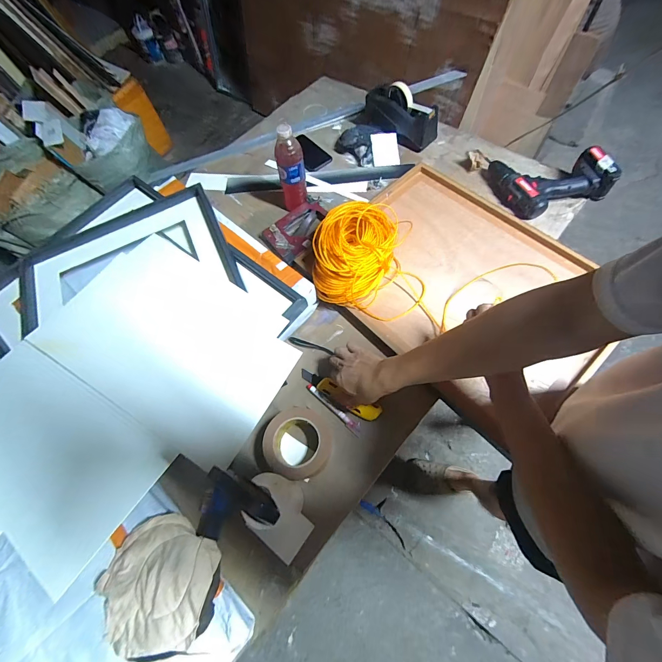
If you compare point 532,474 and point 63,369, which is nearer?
point 532,474

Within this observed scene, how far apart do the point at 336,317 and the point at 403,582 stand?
99.9 cm

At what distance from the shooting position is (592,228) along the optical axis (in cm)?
171.0

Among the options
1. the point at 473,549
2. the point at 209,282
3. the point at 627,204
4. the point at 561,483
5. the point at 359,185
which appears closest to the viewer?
the point at 561,483

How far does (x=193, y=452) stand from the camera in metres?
0.48

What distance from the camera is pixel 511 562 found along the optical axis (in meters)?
1.10

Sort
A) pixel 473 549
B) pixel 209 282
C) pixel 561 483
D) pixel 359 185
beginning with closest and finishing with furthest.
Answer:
pixel 561 483 → pixel 209 282 → pixel 359 185 → pixel 473 549

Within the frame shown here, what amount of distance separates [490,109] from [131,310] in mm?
1746

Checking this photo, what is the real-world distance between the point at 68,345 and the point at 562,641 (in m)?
1.57

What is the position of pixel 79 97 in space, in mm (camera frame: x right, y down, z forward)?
(-1072, -994, 1366)

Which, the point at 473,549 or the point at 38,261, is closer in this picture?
the point at 38,261

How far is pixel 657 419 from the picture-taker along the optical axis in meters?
0.27

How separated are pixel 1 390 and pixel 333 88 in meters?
1.19

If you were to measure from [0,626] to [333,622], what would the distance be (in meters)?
0.94

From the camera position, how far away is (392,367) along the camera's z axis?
0.47 meters

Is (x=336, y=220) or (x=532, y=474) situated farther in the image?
(x=336, y=220)

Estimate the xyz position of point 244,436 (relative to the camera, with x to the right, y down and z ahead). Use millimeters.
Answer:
(-131, 159, 484)

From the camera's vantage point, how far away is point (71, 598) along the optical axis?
46.6cm

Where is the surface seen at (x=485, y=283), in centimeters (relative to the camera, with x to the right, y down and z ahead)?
(33.0, -10.1, 68.8)

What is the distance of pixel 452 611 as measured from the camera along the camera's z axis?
1.06 m

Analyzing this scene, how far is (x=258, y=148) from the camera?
97.6 cm

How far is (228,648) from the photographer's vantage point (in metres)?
0.45

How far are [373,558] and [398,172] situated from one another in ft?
4.11
